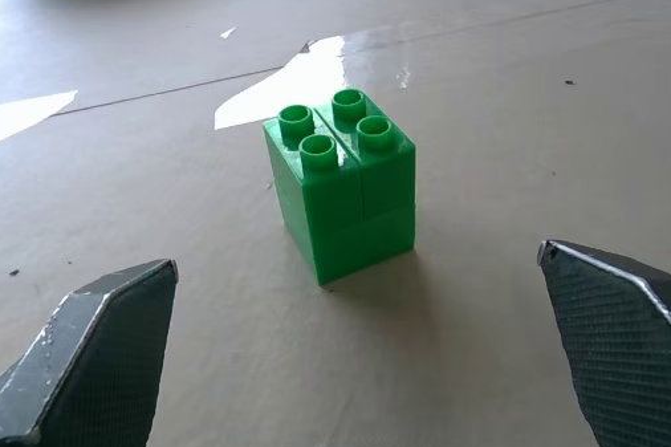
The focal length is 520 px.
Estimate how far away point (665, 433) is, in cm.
6.6
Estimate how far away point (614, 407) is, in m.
0.077
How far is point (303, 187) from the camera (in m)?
0.130
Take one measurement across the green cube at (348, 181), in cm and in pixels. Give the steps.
True size ≈ 4.7 cm
Endpoints: (326, 106), (372, 263)
Apparent size = √((372 - 326)² + (263 - 106)²) = 164 px
